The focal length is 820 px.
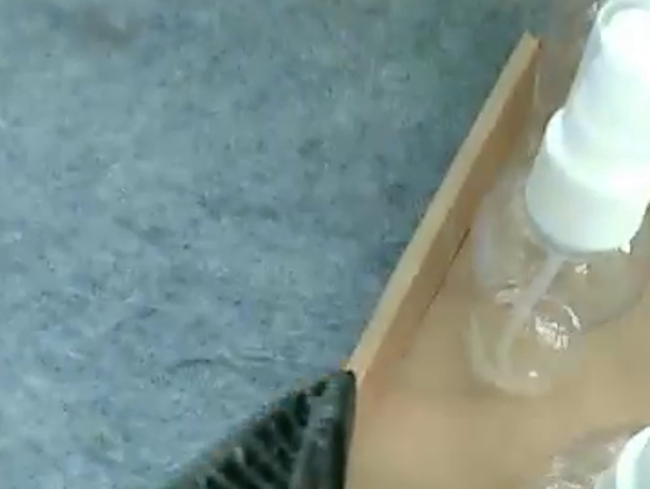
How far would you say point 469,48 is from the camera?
0.29 m

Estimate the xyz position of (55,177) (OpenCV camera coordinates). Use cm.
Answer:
(-9.1, -2.3, 29.4)

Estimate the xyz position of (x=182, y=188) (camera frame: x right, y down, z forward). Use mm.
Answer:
(-48, -19, 287)

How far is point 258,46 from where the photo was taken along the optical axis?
0.30 m

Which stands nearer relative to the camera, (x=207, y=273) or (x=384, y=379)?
(x=384, y=379)

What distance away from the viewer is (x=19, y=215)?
11.45 inches

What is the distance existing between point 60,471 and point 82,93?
0.13 meters

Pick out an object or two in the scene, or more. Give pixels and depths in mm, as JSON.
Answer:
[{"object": "cardboard box", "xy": [431, 244], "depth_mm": 226}]

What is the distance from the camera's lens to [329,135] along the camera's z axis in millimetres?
288

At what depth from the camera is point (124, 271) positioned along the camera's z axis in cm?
27.9

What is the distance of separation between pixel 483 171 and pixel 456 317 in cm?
4.7

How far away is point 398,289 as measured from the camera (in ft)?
0.73

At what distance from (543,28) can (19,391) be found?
0.21m

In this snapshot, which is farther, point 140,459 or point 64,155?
point 64,155

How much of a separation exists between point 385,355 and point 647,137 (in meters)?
0.11

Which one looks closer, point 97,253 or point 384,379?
point 384,379

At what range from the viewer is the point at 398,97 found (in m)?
0.29

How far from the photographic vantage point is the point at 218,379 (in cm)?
26.2
